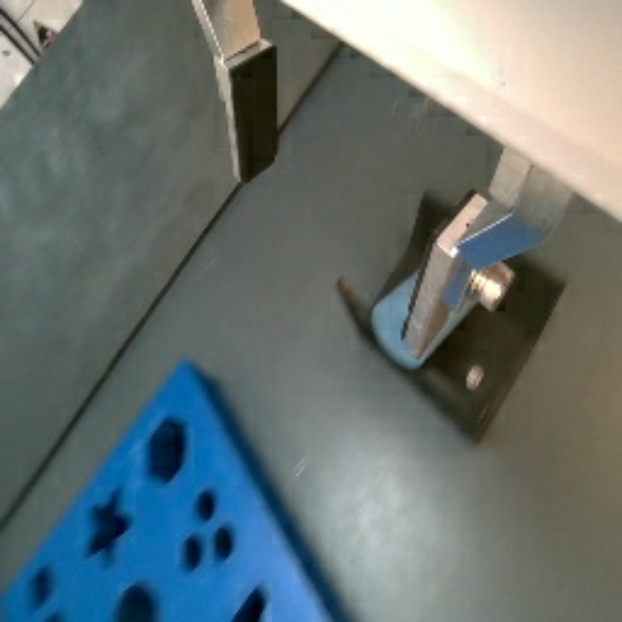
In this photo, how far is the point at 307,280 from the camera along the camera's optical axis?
0.384 meters

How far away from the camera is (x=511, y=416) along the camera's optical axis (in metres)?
0.284

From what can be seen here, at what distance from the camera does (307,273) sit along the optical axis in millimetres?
386

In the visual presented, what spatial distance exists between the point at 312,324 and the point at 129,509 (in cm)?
19.8

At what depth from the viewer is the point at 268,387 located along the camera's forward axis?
14.25 inches

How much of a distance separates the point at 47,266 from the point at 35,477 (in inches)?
7.12

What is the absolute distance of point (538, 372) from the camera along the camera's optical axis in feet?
0.939

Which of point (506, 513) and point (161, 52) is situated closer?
point (506, 513)

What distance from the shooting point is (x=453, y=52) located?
0.070m

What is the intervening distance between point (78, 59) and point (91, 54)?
0.013 metres

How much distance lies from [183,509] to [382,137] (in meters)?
0.332

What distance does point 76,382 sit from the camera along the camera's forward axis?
0.425 metres

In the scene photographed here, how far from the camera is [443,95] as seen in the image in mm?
74

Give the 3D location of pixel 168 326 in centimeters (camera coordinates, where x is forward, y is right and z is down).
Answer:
(42.8, -15.2, 1.1)

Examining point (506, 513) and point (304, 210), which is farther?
point (304, 210)

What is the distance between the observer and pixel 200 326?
16.26 inches

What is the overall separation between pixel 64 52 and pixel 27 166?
0.314 ft

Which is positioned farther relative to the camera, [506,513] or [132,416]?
[132,416]

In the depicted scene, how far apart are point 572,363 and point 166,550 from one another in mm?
325

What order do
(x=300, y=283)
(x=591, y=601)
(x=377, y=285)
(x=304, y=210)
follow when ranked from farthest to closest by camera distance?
(x=304, y=210)
(x=300, y=283)
(x=377, y=285)
(x=591, y=601)

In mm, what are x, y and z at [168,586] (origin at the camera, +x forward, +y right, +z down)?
(283, -101, 154)

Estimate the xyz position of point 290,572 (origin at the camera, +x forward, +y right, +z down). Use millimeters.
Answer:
(257, -9, 131)

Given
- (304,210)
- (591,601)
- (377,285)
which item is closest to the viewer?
(591,601)
